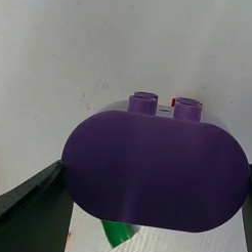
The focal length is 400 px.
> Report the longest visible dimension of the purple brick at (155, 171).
approximately 6.2 cm
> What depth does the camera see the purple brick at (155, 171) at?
approximately 13.1 cm
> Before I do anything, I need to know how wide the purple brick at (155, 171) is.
approximately 3.8 cm
